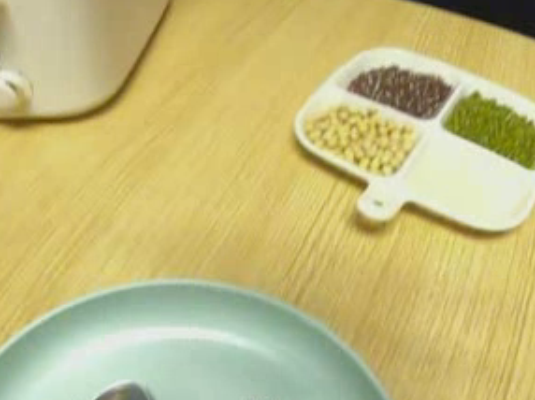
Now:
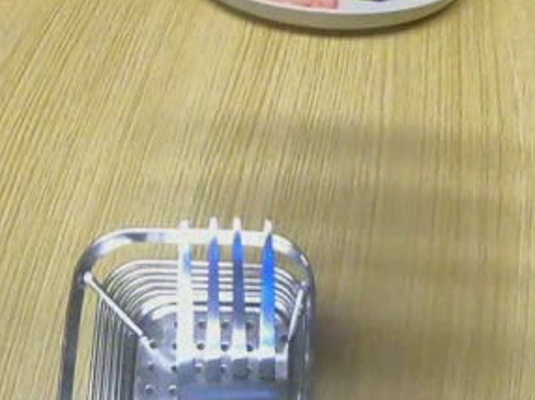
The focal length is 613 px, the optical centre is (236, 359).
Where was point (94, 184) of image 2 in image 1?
out of view
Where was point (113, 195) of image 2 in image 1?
out of view
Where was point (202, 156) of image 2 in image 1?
out of view
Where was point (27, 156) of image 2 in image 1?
out of view
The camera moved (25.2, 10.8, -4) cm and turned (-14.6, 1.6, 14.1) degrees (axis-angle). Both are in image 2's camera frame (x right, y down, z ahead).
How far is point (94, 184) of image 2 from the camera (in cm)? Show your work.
In image 1: out of view, so can't triangulate
Depth by eye ≈ 30.1 cm
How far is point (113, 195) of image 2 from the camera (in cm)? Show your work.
In image 1: out of view, so can't triangulate
Depth by eye ≈ 29.9 cm
